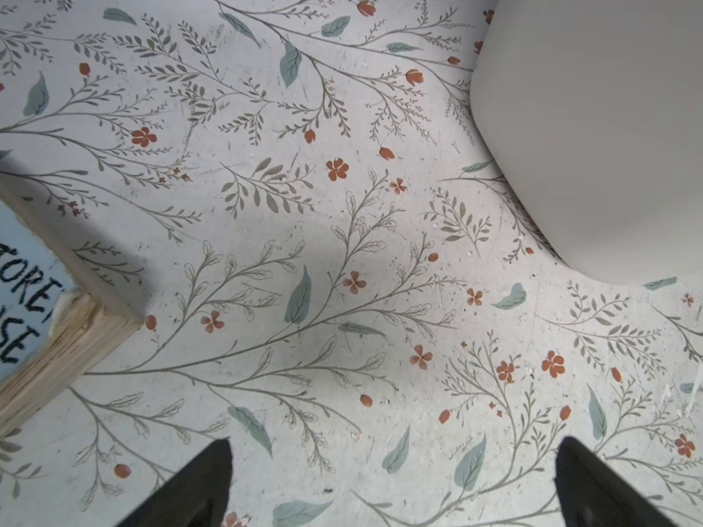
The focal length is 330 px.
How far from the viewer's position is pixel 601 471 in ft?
0.231

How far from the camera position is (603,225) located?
16.3 cm

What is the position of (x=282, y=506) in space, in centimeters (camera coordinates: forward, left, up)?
(18.0, 3.6, -12.3)

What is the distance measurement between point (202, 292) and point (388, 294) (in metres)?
0.114

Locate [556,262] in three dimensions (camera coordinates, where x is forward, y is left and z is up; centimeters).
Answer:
(22.8, -15.4, 0.1)

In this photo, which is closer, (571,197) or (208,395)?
(571,197)

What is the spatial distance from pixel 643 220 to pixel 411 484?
0.591 ft

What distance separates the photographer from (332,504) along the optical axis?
181mm

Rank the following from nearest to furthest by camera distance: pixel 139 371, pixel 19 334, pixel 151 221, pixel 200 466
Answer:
pixel 200 466 → pixel 19 334 → pixel 139 371 → pixel 151 221

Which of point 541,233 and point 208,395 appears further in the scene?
point 541,233

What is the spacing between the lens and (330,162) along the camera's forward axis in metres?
0.242

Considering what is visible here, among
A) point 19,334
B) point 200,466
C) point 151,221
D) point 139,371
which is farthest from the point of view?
point 151,221

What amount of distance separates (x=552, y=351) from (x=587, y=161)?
0.394 feet

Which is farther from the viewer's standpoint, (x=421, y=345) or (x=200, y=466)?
(x=421, y=345)

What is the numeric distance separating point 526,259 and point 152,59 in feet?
0.988

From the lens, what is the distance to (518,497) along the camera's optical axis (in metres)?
0.184

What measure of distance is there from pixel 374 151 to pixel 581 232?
0.149 metres

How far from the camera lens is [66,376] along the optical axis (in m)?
0.182

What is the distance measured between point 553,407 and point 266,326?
0.191 metres

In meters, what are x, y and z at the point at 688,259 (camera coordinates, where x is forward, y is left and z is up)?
(0.142, -0.166, 0.002)

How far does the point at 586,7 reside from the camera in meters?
0.128

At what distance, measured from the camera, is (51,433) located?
18.8cm

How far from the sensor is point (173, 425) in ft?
0.623
